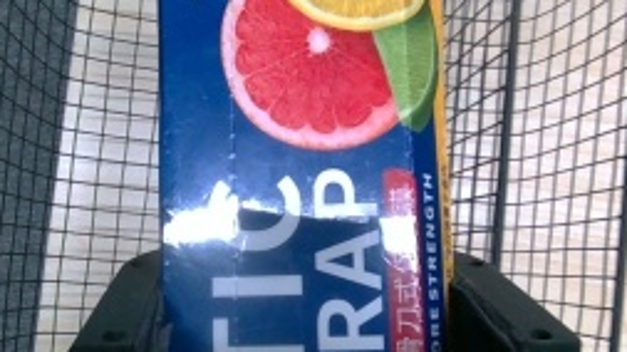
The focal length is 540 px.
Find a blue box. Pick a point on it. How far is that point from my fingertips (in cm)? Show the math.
Where the fingertips would meet: pixel (296, 286), depth ≈ 11.2 cm
Blue box: pixel (298, 266), depth ≈ 8.2 cm
Ahead = object depth - fingertip depth = 8.2 - 11.2 = -3.0 cm
Right of the fingertips ≈ -0.3 cm
Down from the fingertips ≈ -0.5 cm
Straight-line distance = sqrt(ahead^2 + right^2 + down^2) = sqrt((-3.0)^2 + (-0.3)^2 + (-0.5)^2) = 3.1 cm
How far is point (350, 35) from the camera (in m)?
0.084
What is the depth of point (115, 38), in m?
0.305
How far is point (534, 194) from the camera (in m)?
0.337
